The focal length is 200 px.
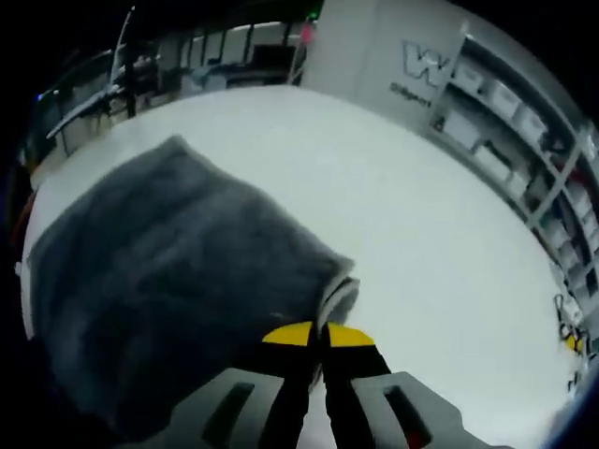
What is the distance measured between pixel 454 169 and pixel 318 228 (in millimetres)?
581

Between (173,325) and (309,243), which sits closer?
(173,325)

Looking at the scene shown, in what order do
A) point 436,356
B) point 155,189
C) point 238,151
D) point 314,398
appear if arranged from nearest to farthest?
point 314,398
point 436,356
point 155,189
point 238,151

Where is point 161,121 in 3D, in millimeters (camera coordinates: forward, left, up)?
(321, 363, 272)

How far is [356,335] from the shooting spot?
9.2 cm

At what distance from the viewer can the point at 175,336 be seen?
0.290 ft

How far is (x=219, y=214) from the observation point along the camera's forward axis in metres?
0.160

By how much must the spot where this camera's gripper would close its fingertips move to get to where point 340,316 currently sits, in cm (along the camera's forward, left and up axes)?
(1.1, -1.0, -0.7)

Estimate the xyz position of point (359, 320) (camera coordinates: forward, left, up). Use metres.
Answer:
(0.142, -0.038, -0.068)

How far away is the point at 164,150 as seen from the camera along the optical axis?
0.709 feet

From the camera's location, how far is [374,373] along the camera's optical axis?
6.2 centimetres

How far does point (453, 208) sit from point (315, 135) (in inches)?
11.98

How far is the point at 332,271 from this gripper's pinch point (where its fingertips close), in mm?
37

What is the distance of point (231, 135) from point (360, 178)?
232 millimetres

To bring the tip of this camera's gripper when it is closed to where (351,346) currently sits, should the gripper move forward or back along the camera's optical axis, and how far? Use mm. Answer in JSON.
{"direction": "back", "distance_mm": 45}

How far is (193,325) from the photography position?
0.097 meters

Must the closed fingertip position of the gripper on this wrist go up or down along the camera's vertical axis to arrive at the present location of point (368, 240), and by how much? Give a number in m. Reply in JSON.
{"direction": "up", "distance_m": 0.047}

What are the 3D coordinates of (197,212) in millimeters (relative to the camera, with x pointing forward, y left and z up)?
(156, 101, 18)

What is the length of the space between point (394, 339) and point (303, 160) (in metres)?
0.253

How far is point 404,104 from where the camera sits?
1754 millimetres

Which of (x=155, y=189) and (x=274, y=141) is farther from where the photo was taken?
(x=274, y=141)

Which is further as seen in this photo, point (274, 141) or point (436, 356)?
point (274, 141)

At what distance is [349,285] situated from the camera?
145mm

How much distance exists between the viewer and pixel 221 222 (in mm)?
154

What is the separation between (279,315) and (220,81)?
225.1 centimetres

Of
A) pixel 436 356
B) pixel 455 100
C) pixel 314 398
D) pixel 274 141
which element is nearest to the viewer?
pixel 314 398

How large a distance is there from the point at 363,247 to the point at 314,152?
7.49 inches
